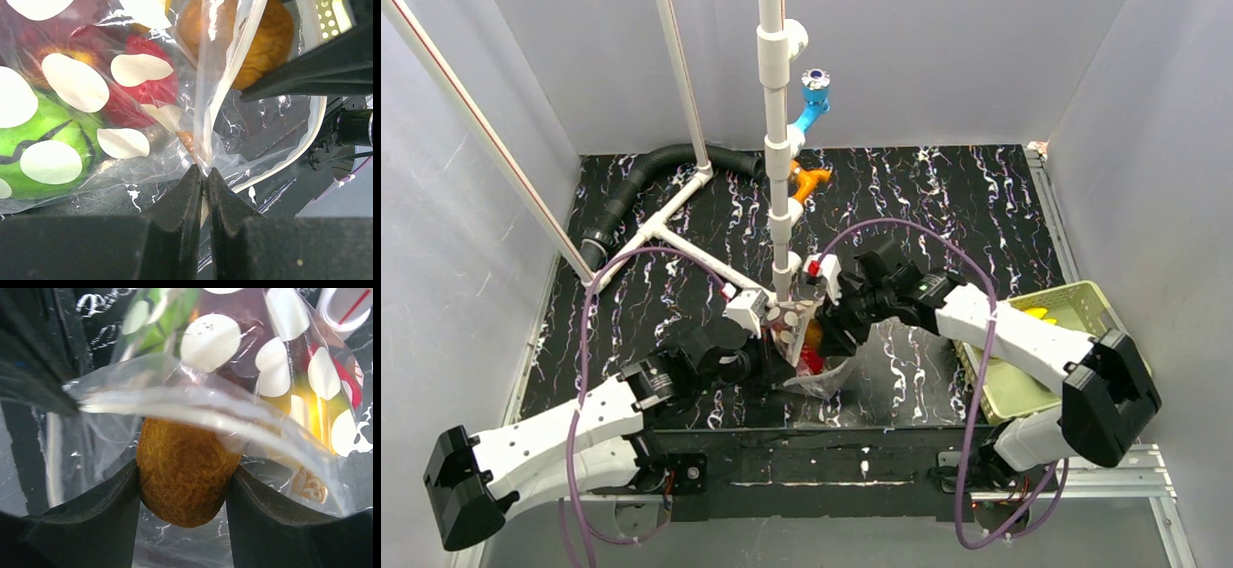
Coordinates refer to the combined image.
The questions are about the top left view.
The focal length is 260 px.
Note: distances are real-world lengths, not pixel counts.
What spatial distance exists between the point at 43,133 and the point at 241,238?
12.9 centimetres

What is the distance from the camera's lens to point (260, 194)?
353mm

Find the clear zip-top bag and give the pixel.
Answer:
(72, 84)

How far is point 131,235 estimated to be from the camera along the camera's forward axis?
33 millimetres

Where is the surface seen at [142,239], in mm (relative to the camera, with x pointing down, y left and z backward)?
(13, 6, -35)

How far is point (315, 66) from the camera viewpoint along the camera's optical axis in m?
0.11

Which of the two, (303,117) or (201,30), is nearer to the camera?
(201,30)

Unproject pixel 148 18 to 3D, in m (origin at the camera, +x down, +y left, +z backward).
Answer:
(-0.051, 0.016, -0.111)

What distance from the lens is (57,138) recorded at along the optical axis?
0.457 ft

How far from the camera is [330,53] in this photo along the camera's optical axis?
0.11m

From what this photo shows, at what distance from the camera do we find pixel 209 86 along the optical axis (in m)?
0.12

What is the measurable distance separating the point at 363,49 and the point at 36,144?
15.7 cm

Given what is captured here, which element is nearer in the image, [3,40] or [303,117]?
[3,40]

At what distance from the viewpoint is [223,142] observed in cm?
31.2

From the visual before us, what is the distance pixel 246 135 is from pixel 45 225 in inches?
12.38

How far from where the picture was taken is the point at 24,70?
123mm

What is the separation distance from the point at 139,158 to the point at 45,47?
7.3 centimetres
